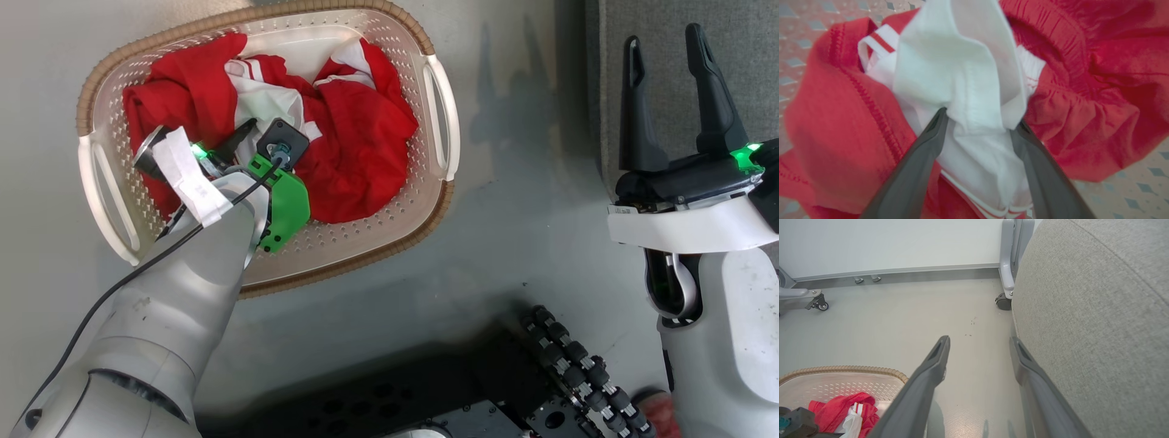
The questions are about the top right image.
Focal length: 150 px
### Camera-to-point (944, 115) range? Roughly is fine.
88 mm.

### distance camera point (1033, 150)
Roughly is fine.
71 mm.

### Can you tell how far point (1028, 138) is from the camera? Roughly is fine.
76 mm.

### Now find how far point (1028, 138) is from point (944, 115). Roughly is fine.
48 mm.

